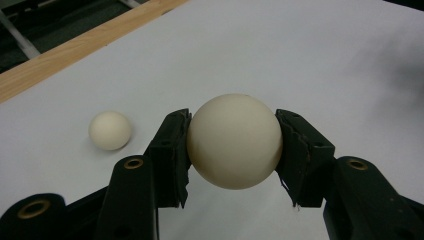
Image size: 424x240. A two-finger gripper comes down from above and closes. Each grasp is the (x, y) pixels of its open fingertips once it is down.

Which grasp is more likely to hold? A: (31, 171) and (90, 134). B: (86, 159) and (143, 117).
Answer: B

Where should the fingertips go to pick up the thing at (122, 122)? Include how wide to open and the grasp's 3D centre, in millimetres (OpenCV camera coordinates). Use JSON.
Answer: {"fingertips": [[89, 155], [141, 121]], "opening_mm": 60, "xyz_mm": [-100, 18, 228]}

